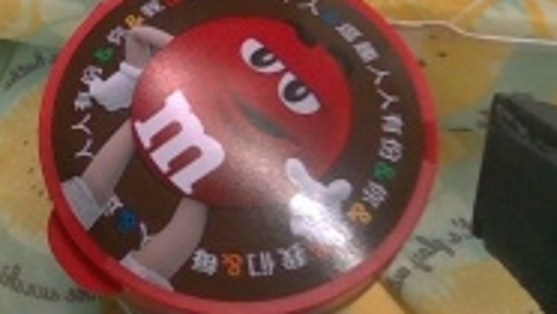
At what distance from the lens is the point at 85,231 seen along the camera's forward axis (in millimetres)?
96

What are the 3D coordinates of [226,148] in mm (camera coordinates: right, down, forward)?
(-8, -1, 100)

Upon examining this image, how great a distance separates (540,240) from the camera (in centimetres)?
8.9

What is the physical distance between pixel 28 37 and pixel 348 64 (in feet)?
0.29

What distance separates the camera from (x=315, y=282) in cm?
9.6

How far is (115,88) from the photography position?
4.08 inches

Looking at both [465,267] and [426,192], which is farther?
[465,267]

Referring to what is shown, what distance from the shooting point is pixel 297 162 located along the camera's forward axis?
0.10 metres

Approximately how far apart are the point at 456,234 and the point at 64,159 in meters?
0.10

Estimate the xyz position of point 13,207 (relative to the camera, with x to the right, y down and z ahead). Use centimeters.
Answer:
(-6.4, 1.3, 15.2)

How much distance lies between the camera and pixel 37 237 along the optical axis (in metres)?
0.15

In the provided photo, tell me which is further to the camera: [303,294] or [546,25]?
[546,25]

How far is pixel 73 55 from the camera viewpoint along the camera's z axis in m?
0.11

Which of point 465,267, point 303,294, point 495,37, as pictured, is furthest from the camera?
point 465,267

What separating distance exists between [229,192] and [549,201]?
41mm

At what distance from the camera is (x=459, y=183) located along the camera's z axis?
0.17m

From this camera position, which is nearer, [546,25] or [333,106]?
[333,106]

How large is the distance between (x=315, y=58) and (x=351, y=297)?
0.124 feet

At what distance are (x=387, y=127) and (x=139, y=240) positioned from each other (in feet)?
0.14

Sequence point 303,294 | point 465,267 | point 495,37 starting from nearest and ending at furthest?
point 303,294 < point 495,37 < point 465,267

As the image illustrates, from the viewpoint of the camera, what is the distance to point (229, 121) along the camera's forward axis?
0.10 m

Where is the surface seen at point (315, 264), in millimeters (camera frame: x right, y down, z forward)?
(5, 15, 97)
